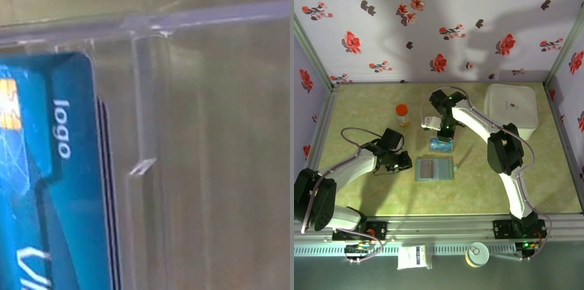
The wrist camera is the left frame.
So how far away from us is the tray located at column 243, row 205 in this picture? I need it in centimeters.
16.2 centimeters
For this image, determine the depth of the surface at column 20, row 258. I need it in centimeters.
12.2 centimeters
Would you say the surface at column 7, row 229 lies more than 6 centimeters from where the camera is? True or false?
True
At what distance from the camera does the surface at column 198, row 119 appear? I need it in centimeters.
15.4 centimeters
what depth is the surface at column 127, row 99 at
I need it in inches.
5.9 inches
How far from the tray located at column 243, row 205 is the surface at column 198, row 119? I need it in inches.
1.1 inches
